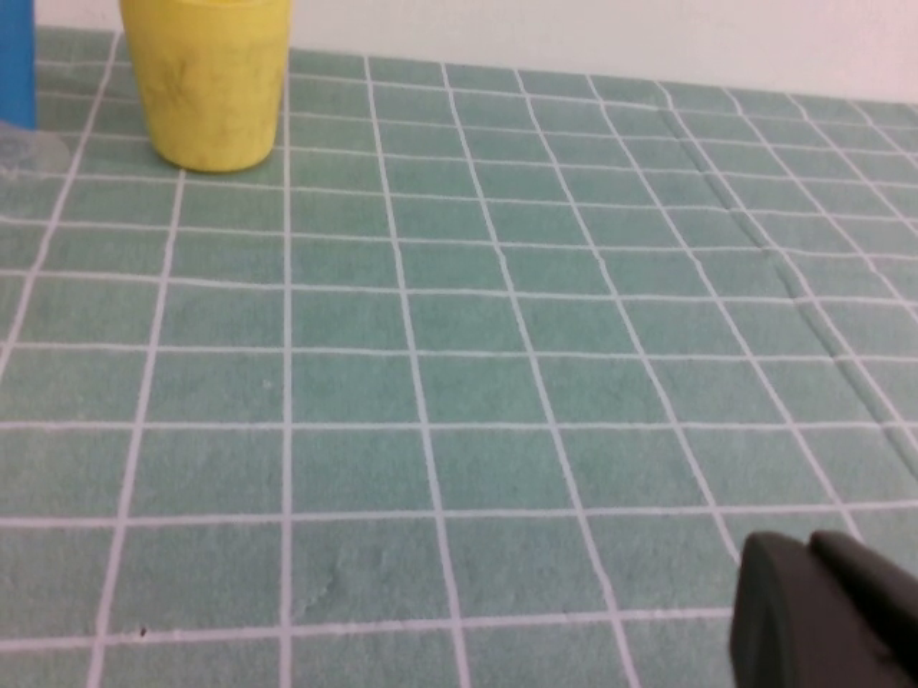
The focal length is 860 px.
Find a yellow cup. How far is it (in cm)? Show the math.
Pixel: (208, 79)
Opposite edges: (138, 86), (281, 86)
Span in the image = 281 - 138 = 143 px
Physical span: about 6.5 cm
Distance from the camera = focal length * physical span / span in the image = 860 * 6.5 / 143 = 39.1 cm
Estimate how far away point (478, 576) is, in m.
0.274
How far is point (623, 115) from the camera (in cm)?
56.1
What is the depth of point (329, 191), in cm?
43.5
